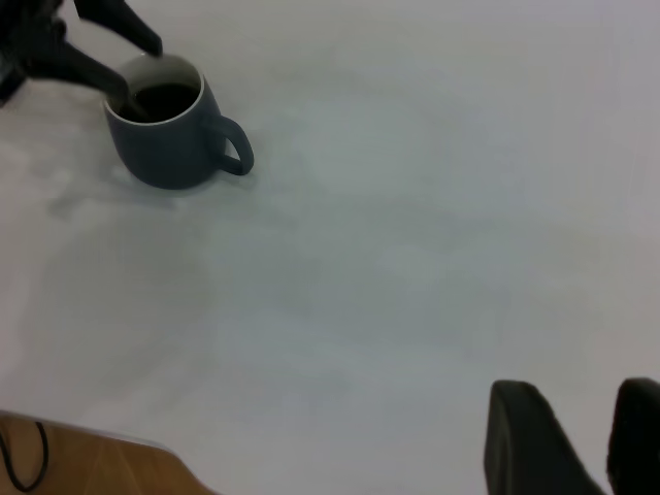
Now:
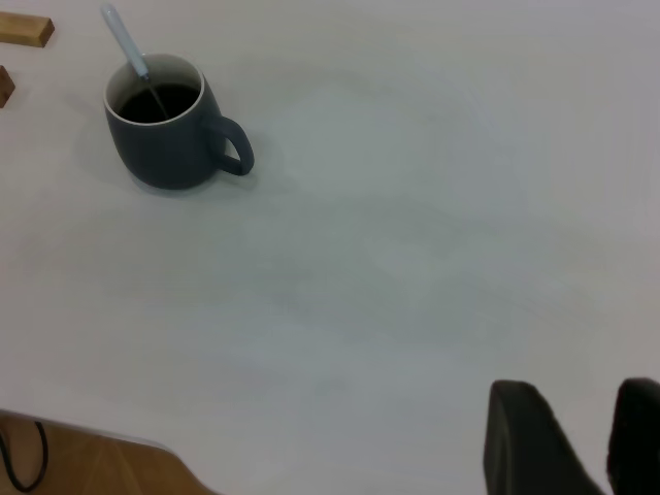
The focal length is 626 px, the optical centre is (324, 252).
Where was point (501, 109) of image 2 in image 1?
[501, 108]
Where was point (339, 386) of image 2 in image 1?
[340, 386]
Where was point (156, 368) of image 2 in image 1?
[156, 369]
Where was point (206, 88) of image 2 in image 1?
[206, 87]
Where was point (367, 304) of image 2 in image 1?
[367, 304]
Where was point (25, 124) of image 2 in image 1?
[24, 124]
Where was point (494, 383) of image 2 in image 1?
[495, 383]
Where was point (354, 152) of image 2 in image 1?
[354, 151]
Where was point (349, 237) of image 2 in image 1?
[349, 237]
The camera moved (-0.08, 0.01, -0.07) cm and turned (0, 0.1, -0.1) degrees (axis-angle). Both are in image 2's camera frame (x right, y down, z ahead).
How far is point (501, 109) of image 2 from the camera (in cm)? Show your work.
Same point in image 1: (501, 108)
Lens distortion: small
Without the rotation = (501, 108) rotated by (0, -0.1, 0.1) degrees = (500, 108)
Shift in x = 500 - 501 = -1 px, too small to triangulate
Depth ≈ 62.8 cm
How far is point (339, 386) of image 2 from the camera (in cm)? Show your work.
Same point in image 1: (340, 386)
Lens distortion: small
Without the rotation = (340, 386) rotated by (0, -0.1, 0.1) degrees = (339, 386)
Shift in x = 339 - 339 = 0 px, too small to triangulate
Depth ≈ 48.1 cm
